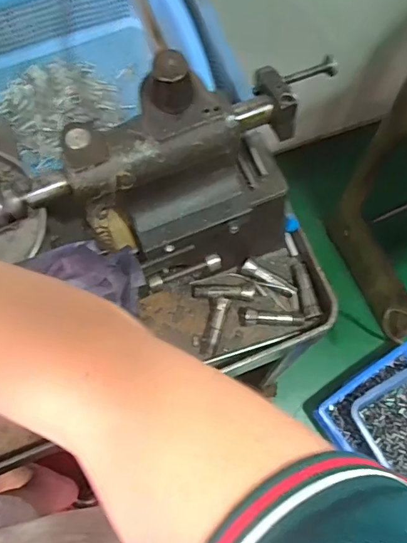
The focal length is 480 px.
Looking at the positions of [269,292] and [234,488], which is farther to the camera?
[269,292]

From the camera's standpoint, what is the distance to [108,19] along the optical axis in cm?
68.2

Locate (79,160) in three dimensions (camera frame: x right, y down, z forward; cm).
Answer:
(-10.2, -8.8, 41.6)

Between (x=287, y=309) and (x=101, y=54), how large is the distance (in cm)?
41.6

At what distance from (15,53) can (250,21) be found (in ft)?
1.634

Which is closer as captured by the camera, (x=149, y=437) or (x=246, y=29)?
(x=149, y=437)

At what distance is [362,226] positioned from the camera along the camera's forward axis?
1190 mm

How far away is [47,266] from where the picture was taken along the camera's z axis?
0.386 m

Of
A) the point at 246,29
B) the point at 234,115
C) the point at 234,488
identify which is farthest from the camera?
the point at 246,29

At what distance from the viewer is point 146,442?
0.487 ft

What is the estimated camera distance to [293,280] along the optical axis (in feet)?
2.091

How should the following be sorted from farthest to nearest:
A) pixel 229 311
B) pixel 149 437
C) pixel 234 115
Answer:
pixel 229 311
pixel 234 115
pixel 149 437

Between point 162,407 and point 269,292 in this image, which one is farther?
point 269,292

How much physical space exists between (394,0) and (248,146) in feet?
2.324

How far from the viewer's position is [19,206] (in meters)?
0.419

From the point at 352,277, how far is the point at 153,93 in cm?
101.8

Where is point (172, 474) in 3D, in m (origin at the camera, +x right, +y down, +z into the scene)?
(-0.009, 0.061, 0.139)

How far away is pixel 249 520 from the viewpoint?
0.118 m

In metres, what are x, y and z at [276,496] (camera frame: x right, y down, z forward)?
(0.019, 0.060, 0.120)

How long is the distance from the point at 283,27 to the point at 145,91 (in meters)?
0.698

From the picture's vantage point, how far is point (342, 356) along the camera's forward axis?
49.93 inches

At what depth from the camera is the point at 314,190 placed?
4.469ft

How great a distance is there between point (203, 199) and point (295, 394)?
0.869 meters
